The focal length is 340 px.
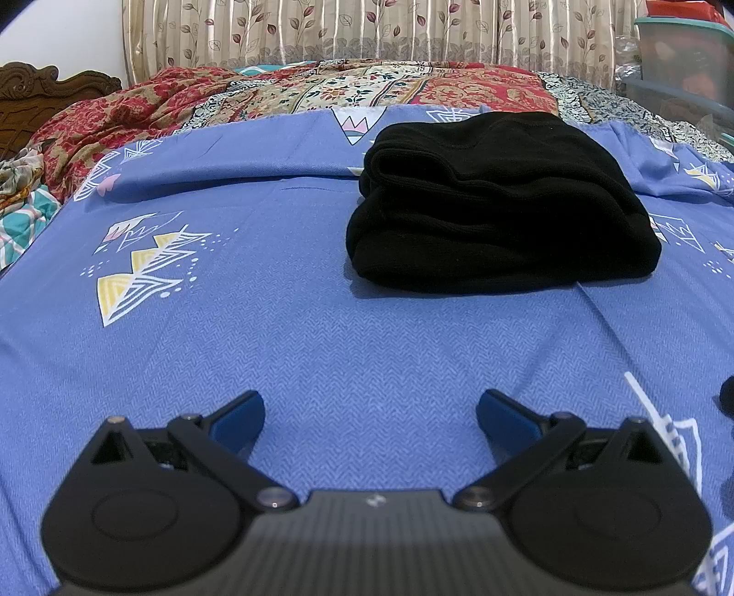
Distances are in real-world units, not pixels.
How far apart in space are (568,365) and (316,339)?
0.13 metres

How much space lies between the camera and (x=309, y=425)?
5.24 inches

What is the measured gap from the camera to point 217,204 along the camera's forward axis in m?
0.34

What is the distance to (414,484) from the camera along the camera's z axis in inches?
4.37

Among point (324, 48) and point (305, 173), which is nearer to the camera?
point (305, 173)

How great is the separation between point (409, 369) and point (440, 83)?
522mm

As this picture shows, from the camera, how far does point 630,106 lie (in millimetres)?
525

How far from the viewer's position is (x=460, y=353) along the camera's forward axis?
163 millimetres

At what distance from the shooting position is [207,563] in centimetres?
3.8

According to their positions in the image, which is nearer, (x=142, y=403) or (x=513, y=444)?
(x=513, y=444)

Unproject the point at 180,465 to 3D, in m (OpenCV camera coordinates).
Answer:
(-0.056, 0.044, 0.080)

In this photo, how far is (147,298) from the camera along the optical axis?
0.20 metres

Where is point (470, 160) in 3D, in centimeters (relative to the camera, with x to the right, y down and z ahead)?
(5.8, -9.3, 18.5)

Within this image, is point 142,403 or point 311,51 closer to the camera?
point 142,403

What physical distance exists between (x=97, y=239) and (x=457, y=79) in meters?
0.62

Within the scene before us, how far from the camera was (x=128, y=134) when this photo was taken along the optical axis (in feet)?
1.89

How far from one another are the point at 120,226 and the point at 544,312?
1.540ft

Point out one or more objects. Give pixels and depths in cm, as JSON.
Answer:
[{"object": "pants", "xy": [499, 206], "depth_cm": 17.4}, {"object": "patterned red quilt", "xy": [285, 92], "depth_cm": 49.5}, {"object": "blue bedsheet", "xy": [320, 348], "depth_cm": 16.9}]
